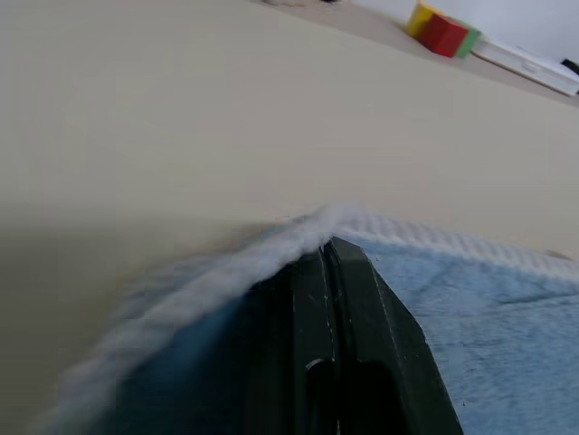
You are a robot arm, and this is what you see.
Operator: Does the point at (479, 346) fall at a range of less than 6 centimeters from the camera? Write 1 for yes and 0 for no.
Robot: 0
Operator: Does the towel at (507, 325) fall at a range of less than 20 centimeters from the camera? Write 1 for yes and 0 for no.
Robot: 1
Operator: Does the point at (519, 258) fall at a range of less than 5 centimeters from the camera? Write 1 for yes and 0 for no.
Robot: 0
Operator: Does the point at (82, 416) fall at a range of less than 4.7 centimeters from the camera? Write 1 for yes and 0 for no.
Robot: 0
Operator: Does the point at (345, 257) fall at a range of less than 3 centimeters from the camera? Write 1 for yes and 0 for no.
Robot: 0
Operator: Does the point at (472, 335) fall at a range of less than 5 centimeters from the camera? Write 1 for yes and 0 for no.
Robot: 0
